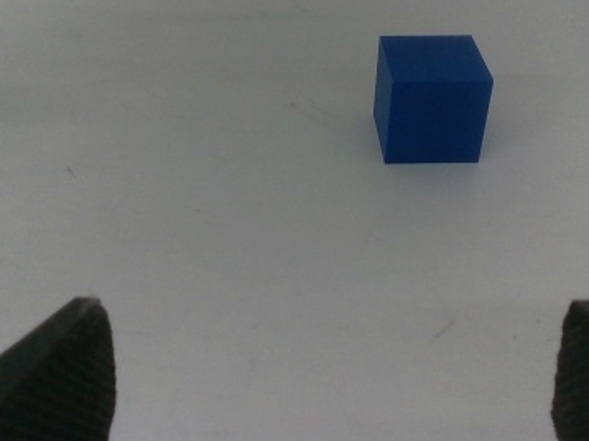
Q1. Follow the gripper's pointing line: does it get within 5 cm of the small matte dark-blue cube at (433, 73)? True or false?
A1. False.

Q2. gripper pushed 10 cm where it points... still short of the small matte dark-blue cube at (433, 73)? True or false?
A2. True.

